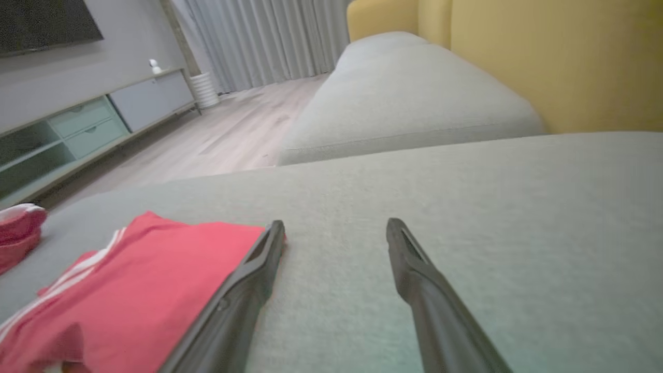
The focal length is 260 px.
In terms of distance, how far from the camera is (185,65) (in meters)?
2.945

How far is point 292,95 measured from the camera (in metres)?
2.616

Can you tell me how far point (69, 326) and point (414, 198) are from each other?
0.271 metres

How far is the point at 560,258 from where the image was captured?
0.167m

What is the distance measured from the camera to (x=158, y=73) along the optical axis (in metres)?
2.461

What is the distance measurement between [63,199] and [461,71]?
2.342 meters

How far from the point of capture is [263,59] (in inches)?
134.04

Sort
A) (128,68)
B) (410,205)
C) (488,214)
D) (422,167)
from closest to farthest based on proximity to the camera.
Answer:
1. (488,214)
2. (410,205)
3. (422,167)
4. (128,68)

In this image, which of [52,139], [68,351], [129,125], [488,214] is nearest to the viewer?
[68,351]

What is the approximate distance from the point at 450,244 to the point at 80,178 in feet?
8.757

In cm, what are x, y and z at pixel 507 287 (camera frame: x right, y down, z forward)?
(11.0, 5.0, 15.8)

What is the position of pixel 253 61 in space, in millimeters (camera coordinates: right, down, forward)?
(-1069, -1997, 3437)

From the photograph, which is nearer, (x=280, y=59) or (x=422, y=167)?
(x=422, y=167)

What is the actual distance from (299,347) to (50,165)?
2485mm

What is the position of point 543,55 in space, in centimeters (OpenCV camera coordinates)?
(43.4, -31.4, 50.4)

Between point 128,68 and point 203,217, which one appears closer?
point 203,217

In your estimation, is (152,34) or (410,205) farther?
(152,34)

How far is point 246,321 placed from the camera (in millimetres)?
73

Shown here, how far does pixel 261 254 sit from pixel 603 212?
0.258 m

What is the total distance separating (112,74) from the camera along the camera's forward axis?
218.6cm

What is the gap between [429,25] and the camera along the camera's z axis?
1.609 meters

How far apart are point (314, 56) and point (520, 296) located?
3739 millimetres

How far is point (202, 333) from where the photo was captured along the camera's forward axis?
0.062 metres
